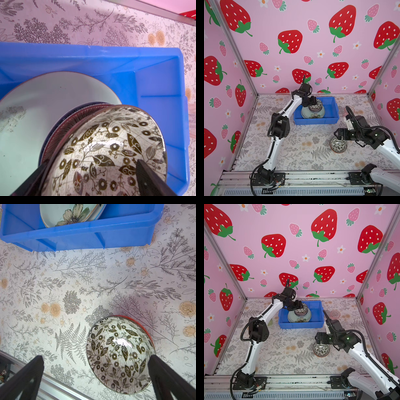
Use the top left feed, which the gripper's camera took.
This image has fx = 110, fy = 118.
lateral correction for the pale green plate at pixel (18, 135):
Left
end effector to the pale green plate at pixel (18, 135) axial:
4.4 centimeters
